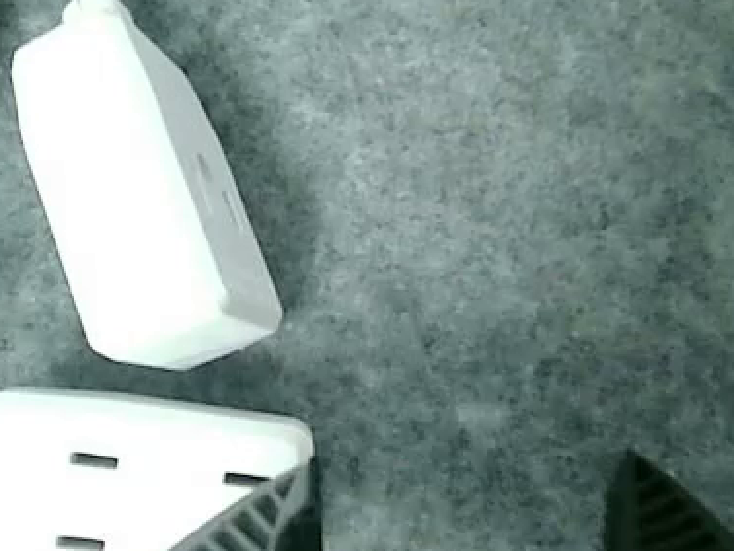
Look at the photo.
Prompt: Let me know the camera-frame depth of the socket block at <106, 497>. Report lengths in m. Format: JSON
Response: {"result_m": 0.127}

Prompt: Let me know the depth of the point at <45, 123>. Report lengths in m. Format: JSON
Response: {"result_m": 0.128}

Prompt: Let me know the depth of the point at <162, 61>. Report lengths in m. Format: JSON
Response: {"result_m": 0.138}

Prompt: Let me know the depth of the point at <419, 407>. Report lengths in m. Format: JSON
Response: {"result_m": 0.148}

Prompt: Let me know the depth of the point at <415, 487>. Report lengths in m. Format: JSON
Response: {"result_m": 0.146}

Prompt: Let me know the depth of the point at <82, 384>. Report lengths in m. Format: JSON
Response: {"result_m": 0.152}

